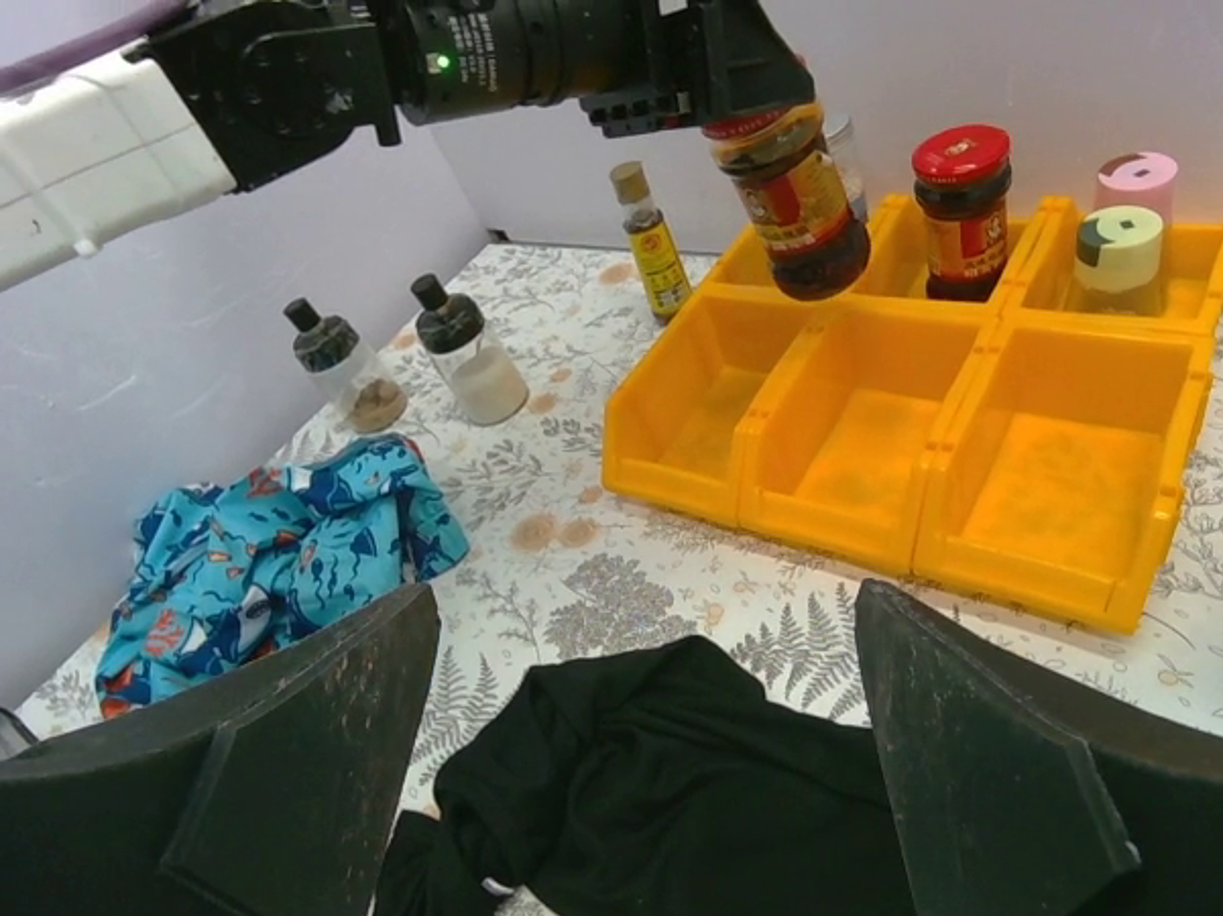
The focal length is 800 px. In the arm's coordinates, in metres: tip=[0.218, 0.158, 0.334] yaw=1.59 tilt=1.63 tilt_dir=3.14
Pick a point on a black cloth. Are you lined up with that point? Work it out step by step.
Black cloth: pixel (684, 815)
Going straight down, the gripper lands: below the image
Error right in the image ≈ -0.083 m
Error up in the image ≈ 0.087 m
Image right, in the arm's axes = (cos(yaw), sin(yaw)) = (cos(1.59), sin(1.59)) = (-0.019, 1.000)
Image up, in the arm's axes = (-sin(yaw), cos(yaw)) = (-1.000, -0.019)
Move = error right · image right + error up · image up = -0.083 · (-0.019, 1.000) + 0.087 · (-1.000, -0.019) = (-0.085, -0.085) m
Goal = tip + move = (0.218, 0.158) + (-0.085, -0.085) = (0.133, 0.073) m
Length of the move = √((-0.085)² + (-0.085)²) = 0.120 m
Lined up (within 0.02 m)? 0.120 ≥ 0.02, so no
